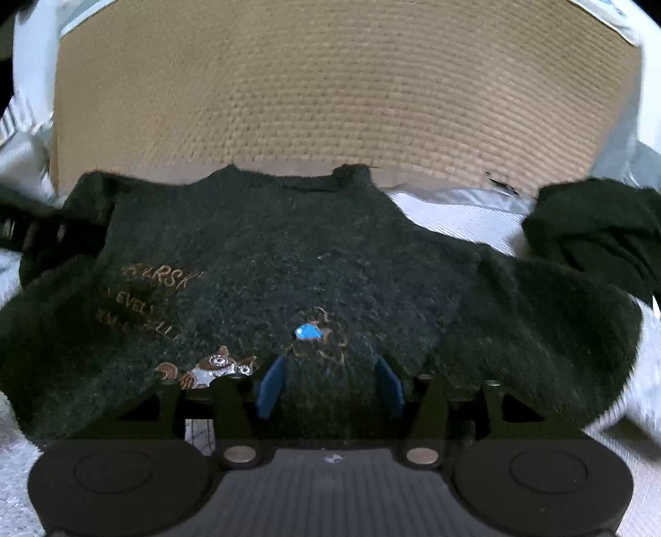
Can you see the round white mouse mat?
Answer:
no
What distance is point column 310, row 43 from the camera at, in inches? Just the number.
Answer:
12.2
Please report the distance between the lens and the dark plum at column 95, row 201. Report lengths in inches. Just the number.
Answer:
not in frame
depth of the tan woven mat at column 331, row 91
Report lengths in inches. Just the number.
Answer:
13.4
